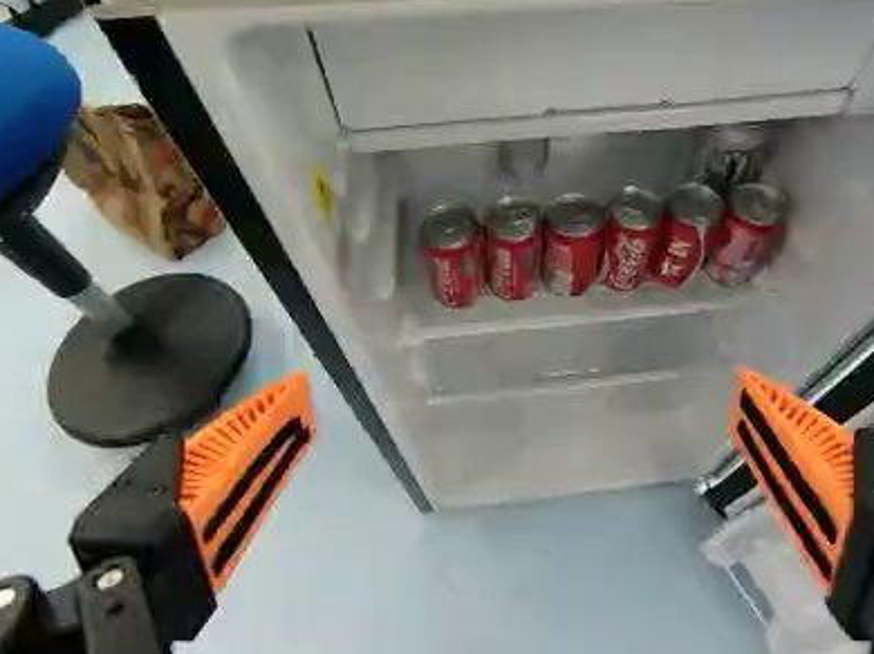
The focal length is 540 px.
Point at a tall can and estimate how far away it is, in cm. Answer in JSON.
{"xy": [742, 240], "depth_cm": 50.7}
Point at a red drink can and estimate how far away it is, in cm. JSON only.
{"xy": [512, 222], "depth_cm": 49.2}
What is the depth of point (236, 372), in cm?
86.8
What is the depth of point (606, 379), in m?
0.678
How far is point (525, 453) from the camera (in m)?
0.839
